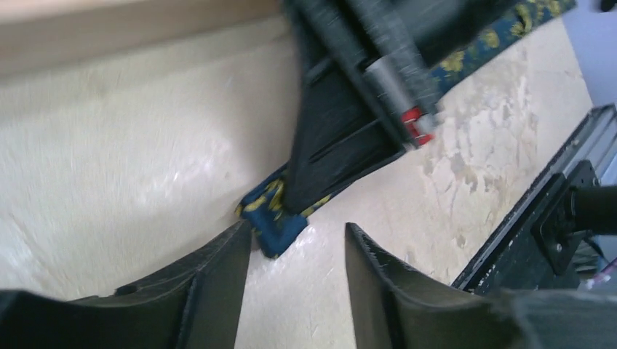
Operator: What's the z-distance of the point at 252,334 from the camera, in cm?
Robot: The depth of the point at 252,334 is 19.2 cm.
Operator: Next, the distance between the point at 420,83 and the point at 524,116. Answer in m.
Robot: The direct distance between the point at 420,83 and the point at 524,116 works out to 0.347 m.
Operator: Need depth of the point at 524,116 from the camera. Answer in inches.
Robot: In camera coordinates, the point at 524,116 has a depth of 15.9 in.
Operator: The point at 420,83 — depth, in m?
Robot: The range from the camera to the point at 420,83 is 0.144 m.
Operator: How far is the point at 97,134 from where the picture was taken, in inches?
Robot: Measured from the camera, the point at 97,134 is 6.5 in away.
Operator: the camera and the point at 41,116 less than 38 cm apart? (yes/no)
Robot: yes
